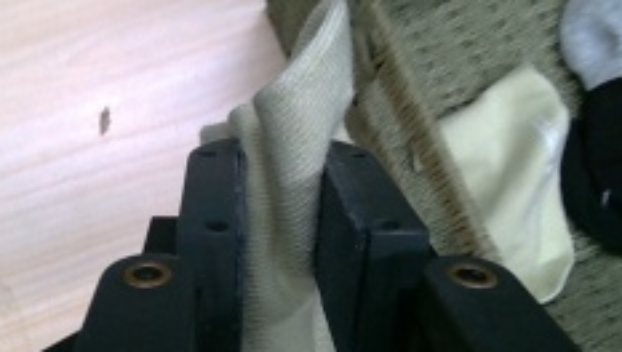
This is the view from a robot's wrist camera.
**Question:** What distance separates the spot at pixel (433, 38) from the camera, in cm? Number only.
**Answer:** 36.0

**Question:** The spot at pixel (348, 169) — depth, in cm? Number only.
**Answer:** 10.5

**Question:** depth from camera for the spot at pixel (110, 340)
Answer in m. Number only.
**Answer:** 0.061

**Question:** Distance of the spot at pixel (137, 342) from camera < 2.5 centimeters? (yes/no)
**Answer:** no

